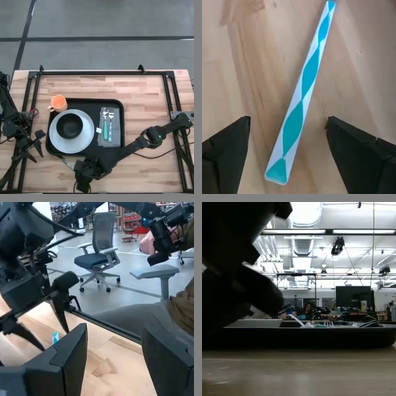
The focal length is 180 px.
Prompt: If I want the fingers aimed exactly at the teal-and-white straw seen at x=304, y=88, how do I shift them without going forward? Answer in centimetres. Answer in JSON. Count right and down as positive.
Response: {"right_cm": 0.8, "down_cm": -2.1}

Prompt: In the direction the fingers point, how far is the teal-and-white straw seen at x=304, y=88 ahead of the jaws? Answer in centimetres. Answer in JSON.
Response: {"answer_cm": 0.9}

